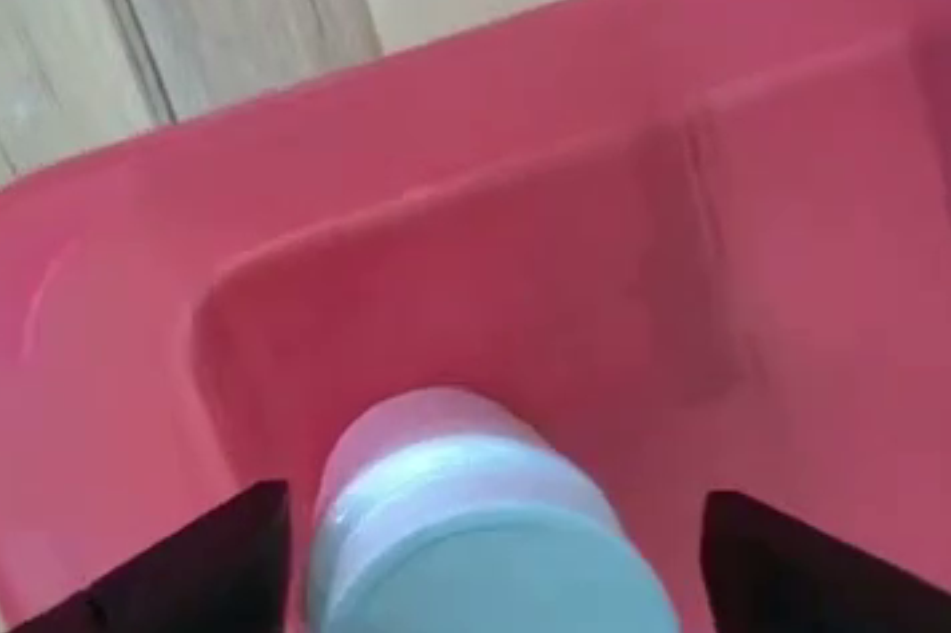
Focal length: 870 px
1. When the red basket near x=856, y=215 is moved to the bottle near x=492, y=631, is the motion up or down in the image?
down
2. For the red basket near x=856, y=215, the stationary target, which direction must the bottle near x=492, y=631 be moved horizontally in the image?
right
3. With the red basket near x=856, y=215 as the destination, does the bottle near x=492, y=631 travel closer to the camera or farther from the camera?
farther
